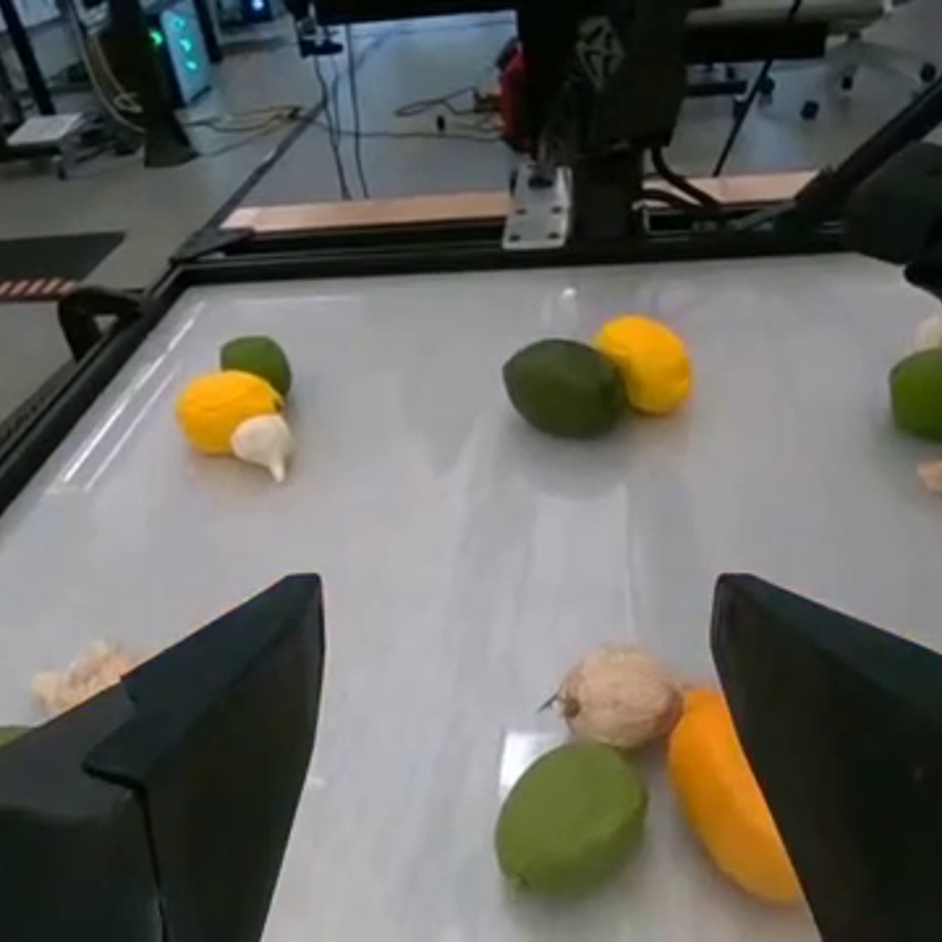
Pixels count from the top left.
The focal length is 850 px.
Prompt: Imagine arms parked at each side of the frame. Which arm, right or left, would need to stretch less to reach the yellow fruit located at (637,341)?
Response: right

Prompt: Which edge of the dark green oval toy fruit located at (561,378), right or left as the camera sees it, should a person grab to hold it at the end farthest from the gripper?
Response: right

Prompt: If someone said the camera shows the dark green oval toy fruit located at (561,378) on the gripper's left, would you disagree or agree?
Response: disagree

Prompt: On which side of the yellow fruit located at (637,341), left or right as the camera sees it, should a brace go so it doesn't tip when the gripper pulls it sideways?
Response: left

